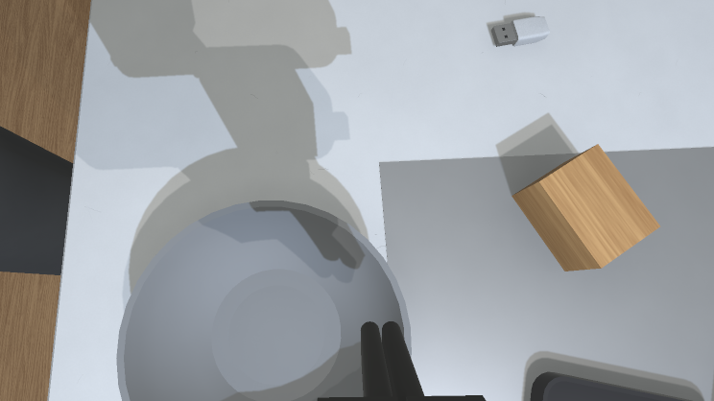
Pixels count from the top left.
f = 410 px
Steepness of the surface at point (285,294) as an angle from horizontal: 0 deg
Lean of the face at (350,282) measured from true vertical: 43 deg
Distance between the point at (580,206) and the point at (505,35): 0.117 meters
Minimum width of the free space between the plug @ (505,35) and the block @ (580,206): 0.079 meters
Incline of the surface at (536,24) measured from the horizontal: 2 deg
